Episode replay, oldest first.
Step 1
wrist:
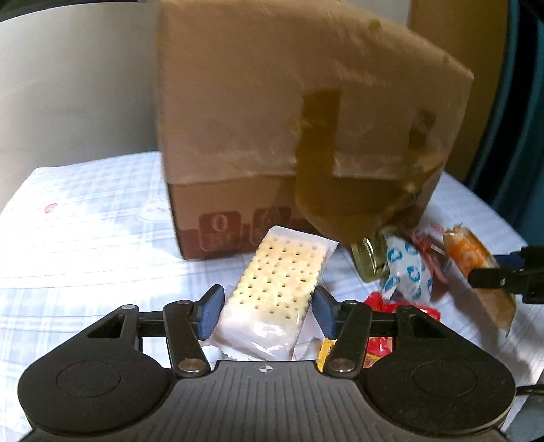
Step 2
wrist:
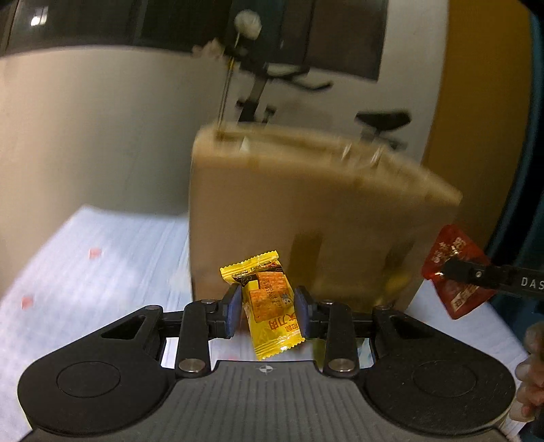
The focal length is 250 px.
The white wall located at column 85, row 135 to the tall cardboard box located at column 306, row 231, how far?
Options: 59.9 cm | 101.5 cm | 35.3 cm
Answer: 101.5 cm
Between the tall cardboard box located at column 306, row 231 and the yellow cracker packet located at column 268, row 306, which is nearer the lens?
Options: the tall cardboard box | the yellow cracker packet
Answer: the yellow cracker packet
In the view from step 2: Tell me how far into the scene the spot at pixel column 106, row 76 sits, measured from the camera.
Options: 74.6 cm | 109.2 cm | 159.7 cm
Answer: 74.6 cm
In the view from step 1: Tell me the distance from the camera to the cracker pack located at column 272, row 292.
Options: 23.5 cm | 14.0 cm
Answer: 14.0 cm
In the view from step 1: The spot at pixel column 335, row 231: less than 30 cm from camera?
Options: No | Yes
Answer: Yes
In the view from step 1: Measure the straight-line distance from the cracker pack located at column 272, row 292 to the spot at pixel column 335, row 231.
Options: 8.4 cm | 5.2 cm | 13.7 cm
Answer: 8.4 cm
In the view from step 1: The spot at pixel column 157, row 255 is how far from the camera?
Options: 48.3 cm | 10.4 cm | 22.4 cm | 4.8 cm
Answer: 22.4 cm
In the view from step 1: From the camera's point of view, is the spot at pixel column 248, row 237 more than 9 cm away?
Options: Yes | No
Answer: Yes
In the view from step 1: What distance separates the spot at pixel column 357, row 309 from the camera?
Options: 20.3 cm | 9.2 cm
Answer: 9.2 cm
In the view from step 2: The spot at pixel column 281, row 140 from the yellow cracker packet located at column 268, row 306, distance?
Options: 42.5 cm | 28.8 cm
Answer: 28.8 cm
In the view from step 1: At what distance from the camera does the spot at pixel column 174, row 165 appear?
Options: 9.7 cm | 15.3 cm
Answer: 15.3 cm
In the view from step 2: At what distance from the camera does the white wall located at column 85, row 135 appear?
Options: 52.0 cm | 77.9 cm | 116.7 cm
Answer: 77.9 cm
